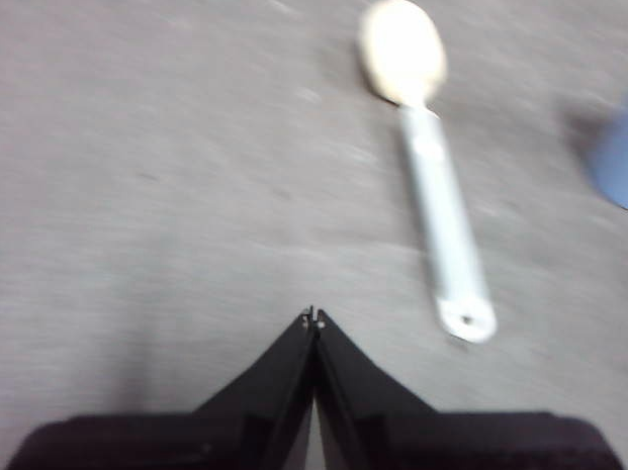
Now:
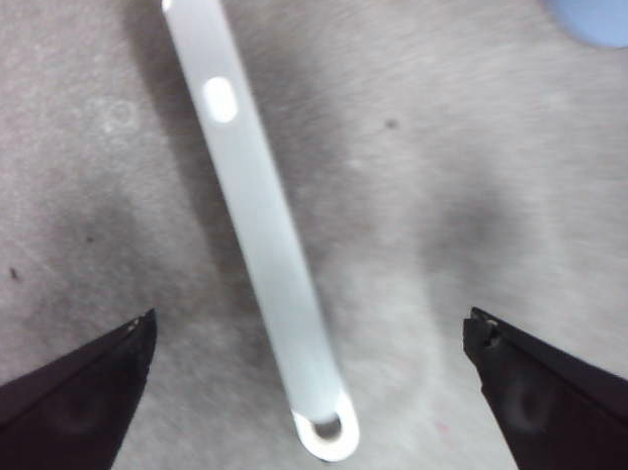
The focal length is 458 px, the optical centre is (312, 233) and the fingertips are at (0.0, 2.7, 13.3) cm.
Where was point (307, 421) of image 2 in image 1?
[458, 308]
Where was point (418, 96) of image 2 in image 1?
[525, 197]
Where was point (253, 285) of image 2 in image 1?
[433, 231]
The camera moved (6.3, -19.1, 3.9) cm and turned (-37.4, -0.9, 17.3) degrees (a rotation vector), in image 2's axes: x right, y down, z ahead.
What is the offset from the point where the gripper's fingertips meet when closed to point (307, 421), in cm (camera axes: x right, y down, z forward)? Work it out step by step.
In image 1: (458, 308)
Lens distortion: small
With the camera's turn undone = (458, 308) rotated by (37.4, 0.9, -17.3) degrees = (457, -68)
Shift in y = -68 − 421 = -489 px
Pixels from centre = -68 − 233 = -301 px
Depth = (focal length × move down − pixels from centre × move ahead) ÷ shift = (458 × (-19.1) − (-301) × 3.9) ÷ (-489) = (-8747.8 − (-1173.9)) ÷ (-489) = -7573.9 ÷ (-489) = 15.5 cm
Right of the camera = (x − centre x) × depth ÷ focal length = (307 − 312) × 15.5 ÷ 458 = -0.2 cm
Down from the camera = (y − centre y) × depth ÷ focal length = (421 − 233) × 15.5 ÷ 458 = 6.4 cm
Offset = (right, down, depth) − fingertips = (-0.2, 6.4, 15.5) − (0.0, 2.7, 13.3) = (-0.2, 3.7, 2.2) cm
Between the fingers? no
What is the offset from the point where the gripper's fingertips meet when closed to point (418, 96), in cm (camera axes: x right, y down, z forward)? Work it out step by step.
In image 1: (525, 197)
Lens distortion: small
With the camera's turn undone = (525, 197) rotated by (37.4, 0.9, -17.3) degrees = (537, -282)
Shift in y = -282 − 96 = -378 px
Pixels from centre = -282 − 233 = -515 px
Depth = (focal length × move down − pixels from centre × move ahead) ÷ shift = (458 × (-19.1) − (-515) × 3.9) ÷ (-378) = (-8747.8 − (-2008.5)) ÷ (-378) = -6739.3 ÷ (-378) = 17.8 cm
Right of the camera = (x − centre x) × depth ÷ focal length = (418 − 312) × 17.8 ÷ 458 = 4.1 cm
Down from the camera = (y − centre y) × depth ÷ focal length = (96 − 233) × 17.8 ÷ 458 = -5.3 cm
Offset = (right, down, depth) − fingertips = (4.1, -5.3, 17.8) − (0.0, 2.7, 13.3) = (4.1, -8.0, 4.5) cm
Between the fingers? no
